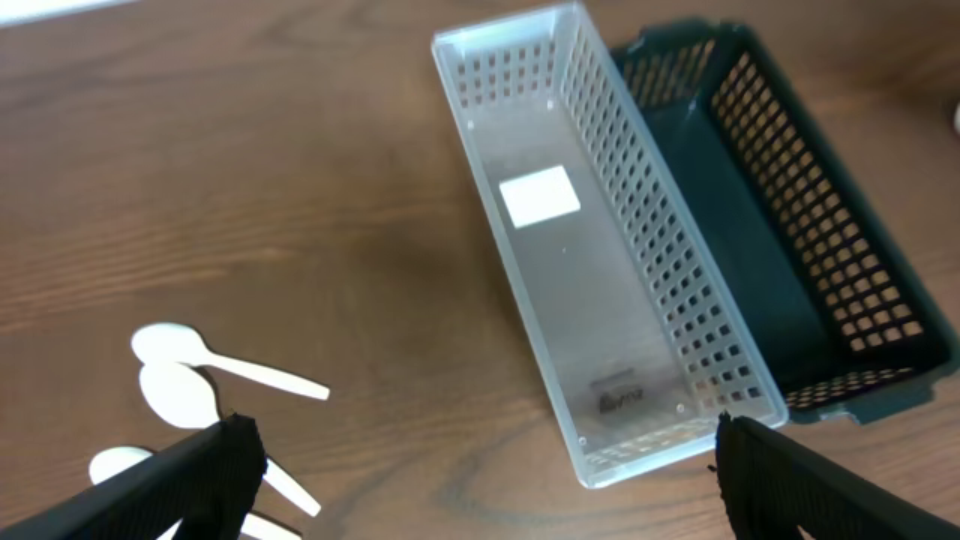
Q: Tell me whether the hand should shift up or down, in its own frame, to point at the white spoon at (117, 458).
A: down
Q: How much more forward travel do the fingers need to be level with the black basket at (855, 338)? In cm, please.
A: roughly 22.4 centimeters
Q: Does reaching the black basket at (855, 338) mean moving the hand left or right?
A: right
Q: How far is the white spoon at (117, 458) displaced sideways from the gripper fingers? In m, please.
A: left 0.267 meters
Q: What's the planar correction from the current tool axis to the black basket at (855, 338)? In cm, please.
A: right 27.1 centimeters, down 12.6 centimeters
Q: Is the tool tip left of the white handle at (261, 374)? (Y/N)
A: N
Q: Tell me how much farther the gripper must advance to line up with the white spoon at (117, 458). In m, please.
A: roughly 0.184 meters
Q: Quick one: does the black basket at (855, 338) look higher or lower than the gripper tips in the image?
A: higher
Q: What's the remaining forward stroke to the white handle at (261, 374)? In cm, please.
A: roughly 22.8 centimeters
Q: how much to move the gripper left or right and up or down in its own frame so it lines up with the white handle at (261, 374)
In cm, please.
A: left 17.0 centimeters, down 16.2 centimeters
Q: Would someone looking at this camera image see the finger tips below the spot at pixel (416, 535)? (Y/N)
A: N
